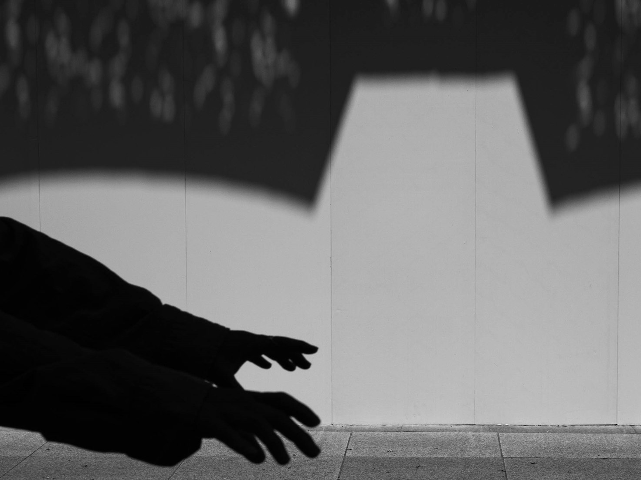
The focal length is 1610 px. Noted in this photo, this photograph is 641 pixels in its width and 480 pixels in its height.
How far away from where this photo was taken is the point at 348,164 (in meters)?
9.94

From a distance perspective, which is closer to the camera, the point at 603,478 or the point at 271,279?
the point at 603,478

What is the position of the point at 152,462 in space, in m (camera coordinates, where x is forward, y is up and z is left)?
(1.97, -0.27, 0.21)

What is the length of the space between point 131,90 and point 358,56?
1419 mm

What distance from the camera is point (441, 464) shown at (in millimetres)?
8851

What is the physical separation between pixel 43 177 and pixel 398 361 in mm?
2484

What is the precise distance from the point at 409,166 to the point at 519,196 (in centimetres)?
70

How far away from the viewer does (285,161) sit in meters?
10.00

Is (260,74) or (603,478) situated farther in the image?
(260,74)

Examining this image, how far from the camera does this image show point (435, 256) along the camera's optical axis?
9926 millimetres

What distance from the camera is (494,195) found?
9869 mm

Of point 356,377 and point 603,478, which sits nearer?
point 603,478

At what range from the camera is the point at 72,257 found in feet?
9.40

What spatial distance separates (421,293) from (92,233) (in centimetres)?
209

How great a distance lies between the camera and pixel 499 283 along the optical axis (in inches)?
390

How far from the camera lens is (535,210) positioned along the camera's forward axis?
9853mm

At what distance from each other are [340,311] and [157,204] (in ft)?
4.31

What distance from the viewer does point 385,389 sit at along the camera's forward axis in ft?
32.9

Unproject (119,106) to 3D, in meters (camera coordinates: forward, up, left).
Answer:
(10.08, 0.82, 1.23)

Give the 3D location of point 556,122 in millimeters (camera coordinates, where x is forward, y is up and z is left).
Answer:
(9808, 718, -1442)

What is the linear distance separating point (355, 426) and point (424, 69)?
226 cm
